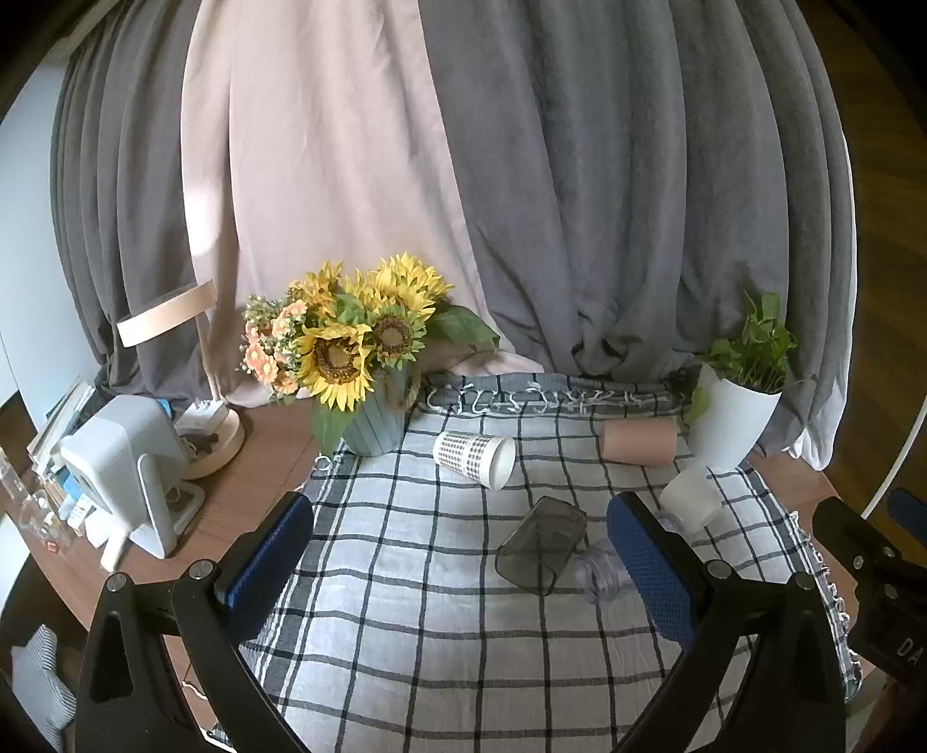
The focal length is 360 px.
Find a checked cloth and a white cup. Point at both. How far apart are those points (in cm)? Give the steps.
Checked cloth: pixel (397, 642), depth ≈ 27.8 cm
White cup: pixel (484, 459), depth ≈ 42.1 cm
Offset in the image plane ≈ 18.3 cm
Depth offset = 42.1 - 27.8 = 14.3 cm
Straight-line distance = √(offset in the image plane² + depth offset²) = √(18.3² + 14.3²) = 23.2 cm
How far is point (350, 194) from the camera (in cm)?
45.9
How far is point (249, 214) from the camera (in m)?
0.44
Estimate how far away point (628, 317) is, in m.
0.50
